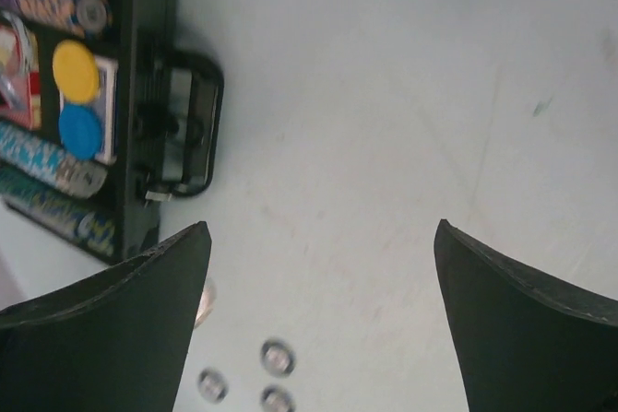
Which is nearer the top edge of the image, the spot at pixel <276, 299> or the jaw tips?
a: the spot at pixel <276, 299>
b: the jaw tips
b: the jaw tips
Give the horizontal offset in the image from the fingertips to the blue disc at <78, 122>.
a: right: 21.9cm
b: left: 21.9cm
b: left: 21.9cm
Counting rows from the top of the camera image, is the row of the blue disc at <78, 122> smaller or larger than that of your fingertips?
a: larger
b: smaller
b: smaller
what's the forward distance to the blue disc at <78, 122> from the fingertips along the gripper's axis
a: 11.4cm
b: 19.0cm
b: 19.0cm
